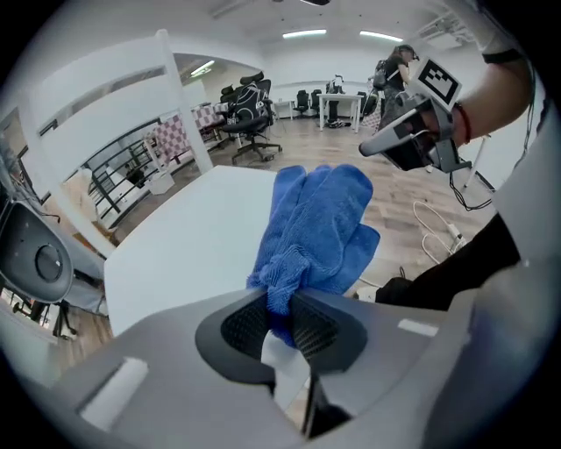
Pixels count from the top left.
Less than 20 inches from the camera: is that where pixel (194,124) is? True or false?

True.

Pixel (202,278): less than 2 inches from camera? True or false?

False.

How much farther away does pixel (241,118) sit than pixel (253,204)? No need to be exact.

44 inches.

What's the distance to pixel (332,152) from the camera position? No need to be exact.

58 inches.

